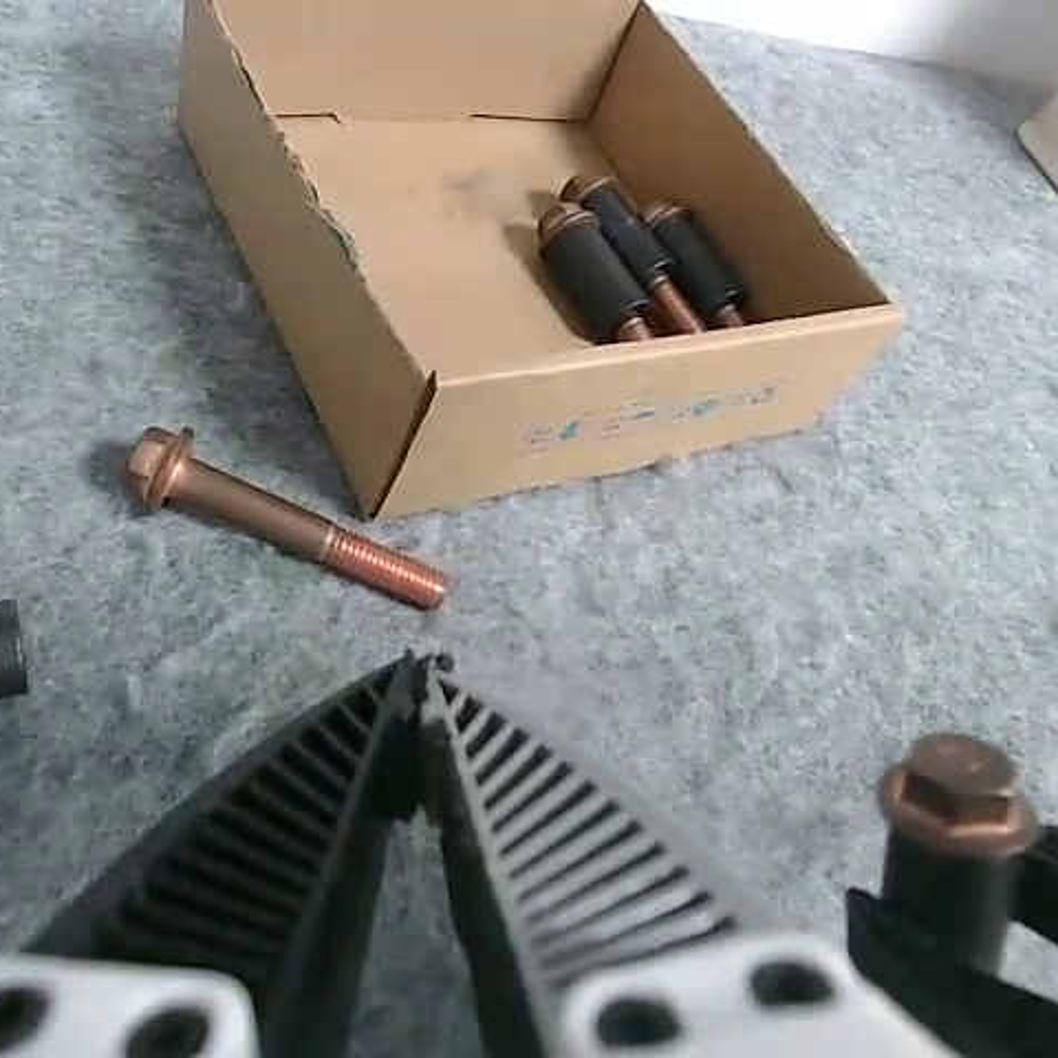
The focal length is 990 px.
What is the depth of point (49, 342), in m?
0.236
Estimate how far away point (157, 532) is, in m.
0.217
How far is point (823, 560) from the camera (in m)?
0.279
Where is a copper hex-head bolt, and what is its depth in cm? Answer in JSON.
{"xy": [955, 805], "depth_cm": 13.3}
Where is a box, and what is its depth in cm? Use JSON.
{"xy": [382, 144], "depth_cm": 31.9}
